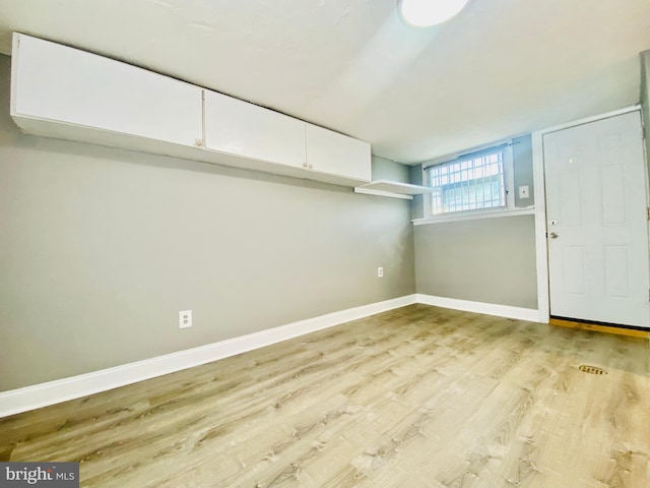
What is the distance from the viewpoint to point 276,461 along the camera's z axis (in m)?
1.06

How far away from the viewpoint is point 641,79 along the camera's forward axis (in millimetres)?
1834

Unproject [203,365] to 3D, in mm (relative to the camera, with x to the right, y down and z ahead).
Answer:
(-962, 962, 1981)

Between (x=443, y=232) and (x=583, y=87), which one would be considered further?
(x=443, y=232)

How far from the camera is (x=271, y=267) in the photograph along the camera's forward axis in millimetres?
2428

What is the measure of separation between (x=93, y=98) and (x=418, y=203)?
3.64m

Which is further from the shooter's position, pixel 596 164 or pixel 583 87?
pixel 596 164

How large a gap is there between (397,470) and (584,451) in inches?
31.7

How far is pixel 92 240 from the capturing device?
1.65m

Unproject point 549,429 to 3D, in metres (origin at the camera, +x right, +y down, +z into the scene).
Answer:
(1.07, 0.88, 1.19)

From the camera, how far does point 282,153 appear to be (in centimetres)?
217

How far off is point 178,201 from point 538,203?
141 inches

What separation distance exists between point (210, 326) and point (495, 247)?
329 centimetres

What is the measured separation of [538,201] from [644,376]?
1.77 meters

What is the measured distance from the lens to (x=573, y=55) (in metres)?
1.60

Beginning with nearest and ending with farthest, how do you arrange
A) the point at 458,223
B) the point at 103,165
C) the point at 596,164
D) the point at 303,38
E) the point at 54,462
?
the point at 54,462 → the point at 303,38 → the point at 103,165 → the point at 596,164 → the point at 458,223

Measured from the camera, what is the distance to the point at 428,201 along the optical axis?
12.3 feet

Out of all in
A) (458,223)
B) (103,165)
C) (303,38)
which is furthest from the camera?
(458,223)

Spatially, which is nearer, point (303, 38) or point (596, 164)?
point (303, 38)

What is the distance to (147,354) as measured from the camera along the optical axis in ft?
5.96

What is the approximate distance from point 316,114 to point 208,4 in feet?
3.72

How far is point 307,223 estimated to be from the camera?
2691 mm

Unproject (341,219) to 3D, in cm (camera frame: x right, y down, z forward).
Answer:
(20, -30, 300)
